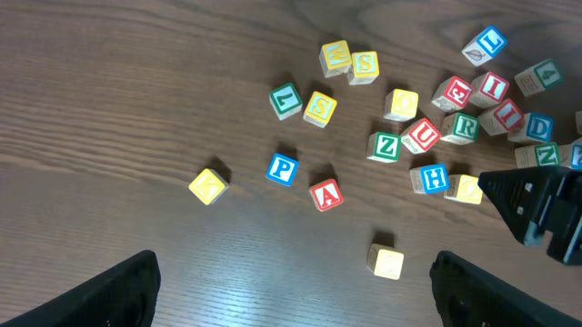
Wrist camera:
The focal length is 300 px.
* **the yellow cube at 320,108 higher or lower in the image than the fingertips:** Higher.
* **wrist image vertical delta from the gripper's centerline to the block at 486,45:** Up: 45 millimeters.
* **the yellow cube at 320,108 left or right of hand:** Right.
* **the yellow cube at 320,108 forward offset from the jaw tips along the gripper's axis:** 265 millimeters.
